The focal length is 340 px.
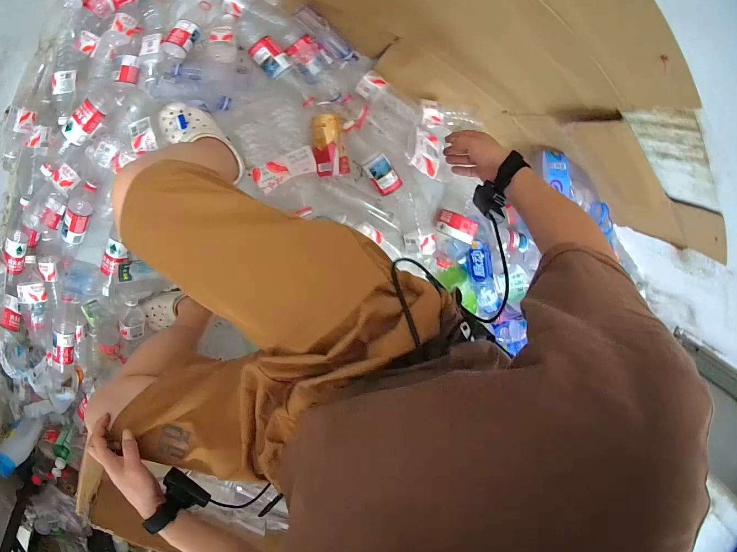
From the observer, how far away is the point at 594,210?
76.8 centimetres

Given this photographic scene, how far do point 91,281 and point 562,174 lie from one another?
1.186 m

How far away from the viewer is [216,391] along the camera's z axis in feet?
1.371

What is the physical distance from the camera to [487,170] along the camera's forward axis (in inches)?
18.48

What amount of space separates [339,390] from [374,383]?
41mm

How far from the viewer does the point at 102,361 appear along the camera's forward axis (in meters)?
0.665

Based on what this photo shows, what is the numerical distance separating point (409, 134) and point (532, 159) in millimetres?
359

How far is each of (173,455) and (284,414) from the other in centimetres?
19.1

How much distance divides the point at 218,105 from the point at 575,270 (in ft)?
2.290

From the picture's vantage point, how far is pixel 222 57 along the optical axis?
0.501m

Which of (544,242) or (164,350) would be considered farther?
(164,350)

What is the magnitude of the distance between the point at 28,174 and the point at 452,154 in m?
0.877

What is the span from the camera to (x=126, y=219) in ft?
0.853

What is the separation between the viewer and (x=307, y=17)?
1.759ft

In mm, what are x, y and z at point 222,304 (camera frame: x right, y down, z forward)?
(-149, 31, 325)

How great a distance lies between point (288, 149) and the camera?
0.693 meters

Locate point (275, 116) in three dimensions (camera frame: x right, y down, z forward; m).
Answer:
(-0.196, -0.350, 0.662)

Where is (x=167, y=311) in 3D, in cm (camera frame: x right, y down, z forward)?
(-45.3, 9.0, 67.4)

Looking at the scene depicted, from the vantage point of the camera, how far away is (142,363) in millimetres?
468
